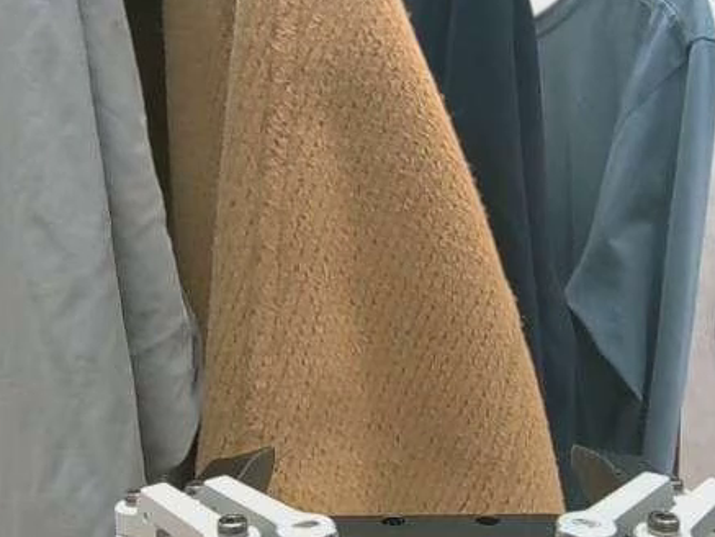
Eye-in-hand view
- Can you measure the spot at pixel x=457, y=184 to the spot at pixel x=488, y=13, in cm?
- 15.3cm
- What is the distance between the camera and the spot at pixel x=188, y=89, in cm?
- 28.5cm
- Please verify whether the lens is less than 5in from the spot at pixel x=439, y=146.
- no
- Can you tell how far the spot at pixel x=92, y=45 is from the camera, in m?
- 0.203m
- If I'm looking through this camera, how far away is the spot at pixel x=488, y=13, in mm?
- 328mm
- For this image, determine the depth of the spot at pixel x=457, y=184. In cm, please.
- 21.6cm
